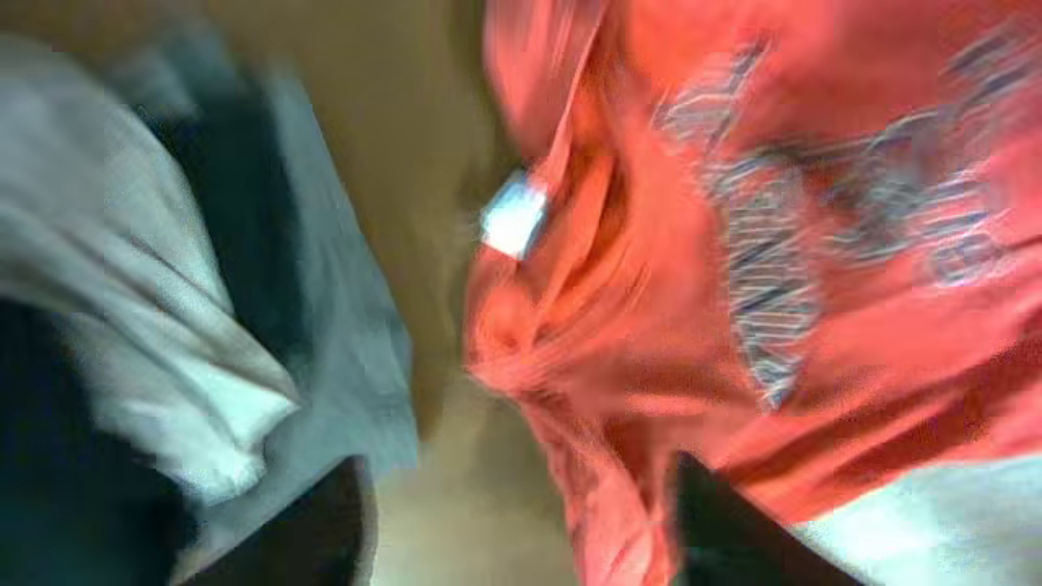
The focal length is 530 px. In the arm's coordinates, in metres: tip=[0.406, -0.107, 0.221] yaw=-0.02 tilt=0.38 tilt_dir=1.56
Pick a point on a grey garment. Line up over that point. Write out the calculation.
Grey garment: at (946, 528)
Where the gripper would land: (521, 328)
Offset right in the picture ~ 0.282 m
Offset up in the picture ~ -0.136 m
Picture right, in the arm's axes = (cos(yaw), sin(yaw)) = (cos(-0.02), sin(-0.02)) = (1.000, -0.020)
Picture up, in the arm's axes = (-sin(yaw), cos(yaw)) = (0.020, 1.000)
Move = offset right * picture right + offset up * picture up = 0.282 * (1.000, -0.020) + (-0.136) * (0.020, 1.000) = (0.279, -0.142) m
Target = tip + move = (0.406, -0.107) + (0.279, -0.142) = (0.685, -0.249) m
Length of the move = sqrt(0.279**2 + (-0.142)**2) = 0.313 m
Already lined up (within 0.02 m)? 0.313 >= 0.02, so no
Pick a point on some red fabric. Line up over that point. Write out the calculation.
Red fabric: at (603, 342)
Where the gripper would land: (521, 328)
Offset right in the picture ~ 0.047 m
Offset up in the picture ~ -0.010 m
Picture right, in the arm's axes = (cos(yaw), sin(yaw)) = (cos(-0.02), sin(-0.02)) = (1.000, -0.020)
Picture up, in the arm's axes = (-sin(yaw), cos(yaw)) = (0.020, 1.000)
Move = offset right * picture right + offset up * picture up = 0.047 * (1.000, -0.020) + (-0.010) * (0.020, 1.000) = (0.047, -0.011) m
Target = tip + move = (0.406, -0.107) + (0.047, -0.011) = (0.453, -0.118) m
Length of the move = sqrt(0.047**2 + (-0.011)**2) = 0.048 m
Already lined up (within 0.02 m)? 0.048 >= 0.02, so no
